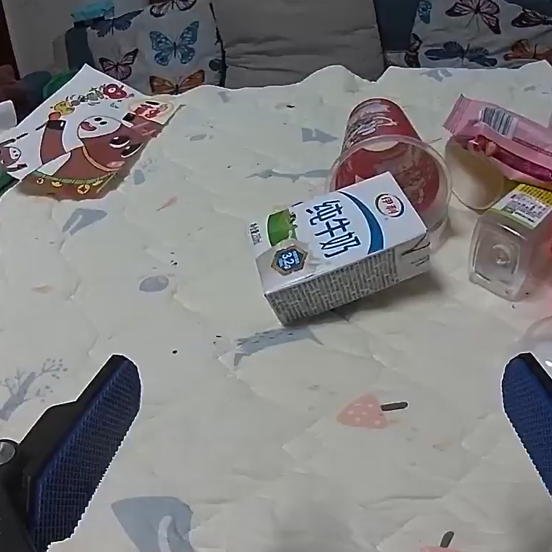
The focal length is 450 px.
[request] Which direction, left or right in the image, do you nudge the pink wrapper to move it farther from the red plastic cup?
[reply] right
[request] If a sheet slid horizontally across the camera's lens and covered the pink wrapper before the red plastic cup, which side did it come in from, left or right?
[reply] right
